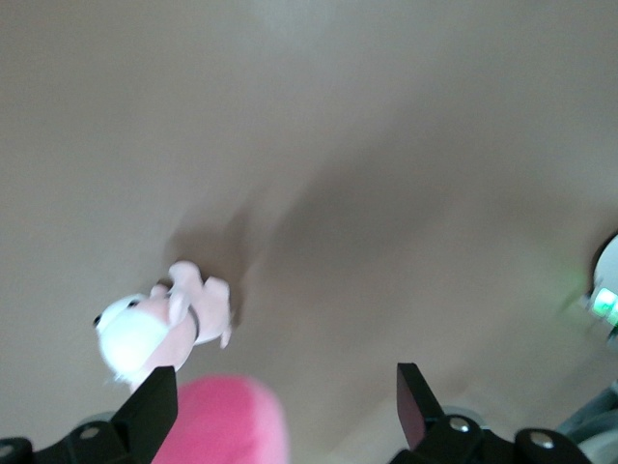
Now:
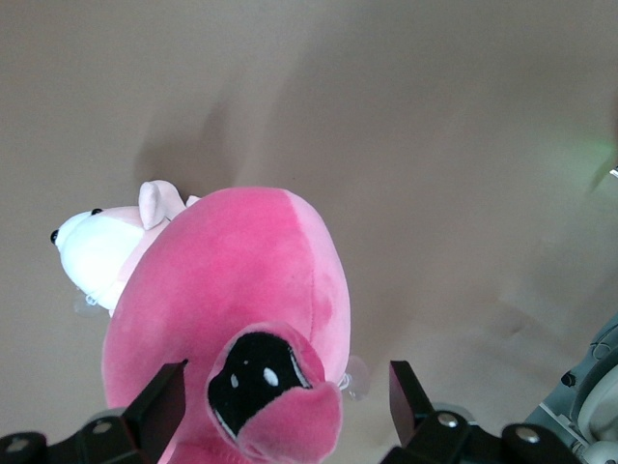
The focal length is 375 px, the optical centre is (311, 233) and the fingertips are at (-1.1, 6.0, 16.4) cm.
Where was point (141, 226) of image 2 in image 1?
[167, 325]
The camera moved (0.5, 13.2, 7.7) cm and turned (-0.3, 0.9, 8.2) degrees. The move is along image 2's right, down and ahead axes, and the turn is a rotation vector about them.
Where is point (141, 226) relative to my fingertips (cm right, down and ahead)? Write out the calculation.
In image 1: (167, 325)
Lens distortion: small
Corrected for the turn = (167, 325) rotated by (0.3, -0.9, -8.2) degrees = (175, 344)
Disparity in y = 344 - 226 = 118 px
Pixels from centre = 344 - 233 = 111 px
Depth = (focal length * move down - pixels from centre * move ahead) / disparity = (375 * 13.2 - 111 * 7.7) / 118 = (4950 - 854.7) / 118 = 4095.3 / 118 = 34.7 cm
Right of the camera = (x - centre x) * depth / focal length = (141 - 311) * 34.7 / 375 = -15.7 cm
Down from the camera = (y - centre y) * depth / focal length = (226 - 233) * 34.7 / 375 = -0.6 cm
From the fingertips = (right, down, depth) - fingertips = (-15.7, -0.6, 34.7) - (-1.1, 6.0, 16.4) = (-14.6, -6.6, 18.3) cm
Between the fingers? no
